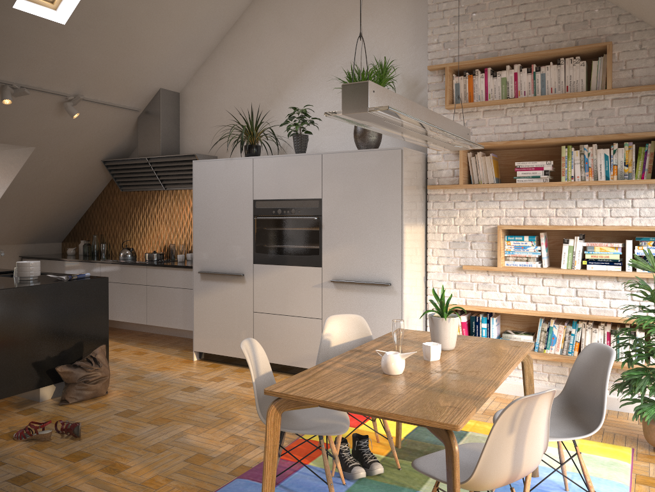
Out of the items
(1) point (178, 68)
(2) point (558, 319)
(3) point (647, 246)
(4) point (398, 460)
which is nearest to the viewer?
(4) point (398, 460)

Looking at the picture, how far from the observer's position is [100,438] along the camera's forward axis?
3696mm

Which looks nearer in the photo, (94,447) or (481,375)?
(481,375)

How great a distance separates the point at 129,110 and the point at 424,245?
376 cm

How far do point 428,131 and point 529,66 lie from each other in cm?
275

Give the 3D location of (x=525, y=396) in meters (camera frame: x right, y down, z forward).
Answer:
(0.69, 0.61, 1.98)

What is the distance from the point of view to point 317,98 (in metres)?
5.84

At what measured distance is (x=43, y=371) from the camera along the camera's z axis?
14.5ft

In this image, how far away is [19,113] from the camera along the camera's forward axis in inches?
222

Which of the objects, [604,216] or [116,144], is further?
[116,144]

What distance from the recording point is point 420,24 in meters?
5.29

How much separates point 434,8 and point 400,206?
179cm

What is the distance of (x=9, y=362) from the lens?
13.7 feet

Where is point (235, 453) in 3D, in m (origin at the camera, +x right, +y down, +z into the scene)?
(-0.56, 1.41, 3.45)

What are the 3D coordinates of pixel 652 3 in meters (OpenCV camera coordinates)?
(2.11, -1.41, 3.67)

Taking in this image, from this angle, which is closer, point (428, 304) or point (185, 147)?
point (428, 304)

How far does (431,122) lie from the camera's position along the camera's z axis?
2.65m

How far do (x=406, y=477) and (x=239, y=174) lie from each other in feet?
10.4

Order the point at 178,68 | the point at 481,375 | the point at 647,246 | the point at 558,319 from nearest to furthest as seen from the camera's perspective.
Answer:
the point at 481,375 → the point at 647,246 → the point at 558,319 → the point at 178,68

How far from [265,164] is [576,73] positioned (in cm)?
271

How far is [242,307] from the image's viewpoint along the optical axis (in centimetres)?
536

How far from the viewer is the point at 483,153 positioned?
16.0ft

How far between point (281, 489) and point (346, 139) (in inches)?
139
